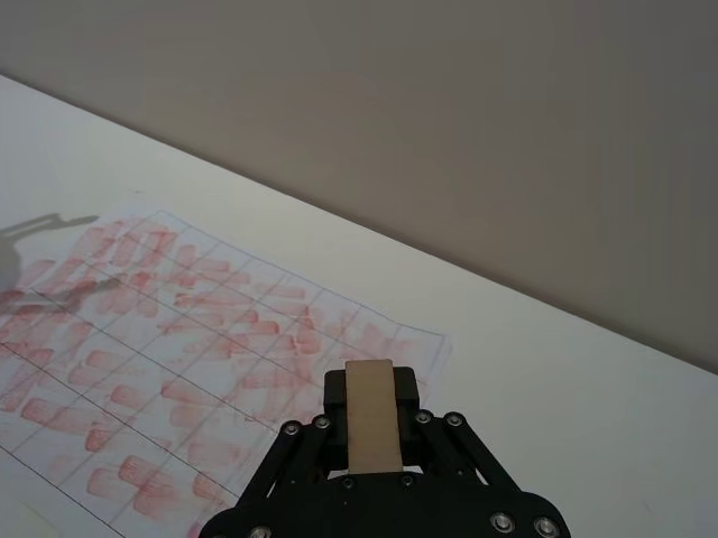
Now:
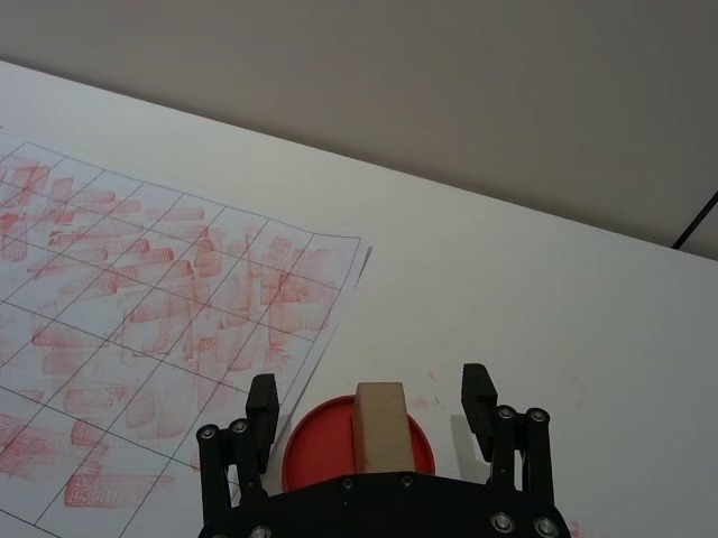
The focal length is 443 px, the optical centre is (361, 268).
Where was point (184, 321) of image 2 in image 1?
[288, 392]
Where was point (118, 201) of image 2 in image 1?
[232, 272]
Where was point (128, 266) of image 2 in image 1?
[240, 334]
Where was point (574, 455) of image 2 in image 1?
out of view
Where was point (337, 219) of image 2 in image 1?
[419, 312]
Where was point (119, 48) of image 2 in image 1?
[241, 135]
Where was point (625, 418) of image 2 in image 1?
out of view
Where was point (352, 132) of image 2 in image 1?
[434, 234]
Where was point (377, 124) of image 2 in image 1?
[458, 231]
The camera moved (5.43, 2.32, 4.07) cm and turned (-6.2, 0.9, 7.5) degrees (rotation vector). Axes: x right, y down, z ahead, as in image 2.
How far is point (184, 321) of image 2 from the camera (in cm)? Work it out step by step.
In image 1: (288, 392)
Lens distortion: small
Without the rotation = (288, 392) rotated by (6.2, -0.9, -7.5) degrees = (296, 351)
Shift in x = 296 - 184 = 112 px
Pixels from centre = 296 - 361 = -65 px
Depth = (focal length · move right - pixels from centre · move ahead) / shift = (443 · 5.43 - (-65) · 4.07) / 112 = (2405.49 - (-264.55)) / 112 = 2670.04 / 112 = 23.8 cm
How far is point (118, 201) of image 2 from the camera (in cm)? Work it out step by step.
In image 1: (232, 272)
Lens distortion: small
Without the rotation = (232, 272) rotated by (6.2, -0.9, -7.5) degrees = (223, 241)
Shift in x = 223 - 118 = 105 px
Pixels from centre = 223 - 361 = -138 px
Depth = (focal length · move right - pixels from centre · move ahead) / shift = (443 · 5.43 - (-138) · 4.07) / 105 = (2405.49 - (-561.66)) / 105 = 2967.15 / 105 = 28.3 cm
